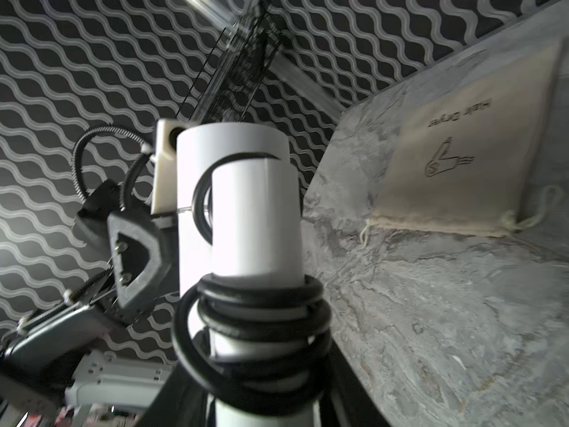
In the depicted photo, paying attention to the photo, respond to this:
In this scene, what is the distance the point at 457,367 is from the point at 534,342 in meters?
0.07

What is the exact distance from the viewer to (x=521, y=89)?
13.23 inches

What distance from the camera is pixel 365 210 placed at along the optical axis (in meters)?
0.50

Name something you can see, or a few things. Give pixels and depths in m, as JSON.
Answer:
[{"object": "beige pouch", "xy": [473, 147], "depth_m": 0.353}]

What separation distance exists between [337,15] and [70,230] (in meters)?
0.82

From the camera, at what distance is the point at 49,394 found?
317mm

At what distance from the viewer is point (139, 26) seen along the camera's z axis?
61.3 centimetres

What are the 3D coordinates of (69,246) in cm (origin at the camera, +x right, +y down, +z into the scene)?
(-55.4, 7.8, 57.4)

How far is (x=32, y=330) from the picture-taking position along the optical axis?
0.29 meters

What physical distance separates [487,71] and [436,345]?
39.5 centimetres

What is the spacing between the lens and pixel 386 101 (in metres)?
0.61

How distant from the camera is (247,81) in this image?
0.72 m

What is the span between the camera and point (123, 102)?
1.995 ft

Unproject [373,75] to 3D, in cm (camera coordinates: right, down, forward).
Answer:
(23.8, -34.8, 65.7)

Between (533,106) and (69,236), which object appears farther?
(69,236)

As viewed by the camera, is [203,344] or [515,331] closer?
[203,344]

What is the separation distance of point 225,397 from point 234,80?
2.620 feet

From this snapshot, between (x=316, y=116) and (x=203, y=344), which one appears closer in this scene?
(x=203, y=344)
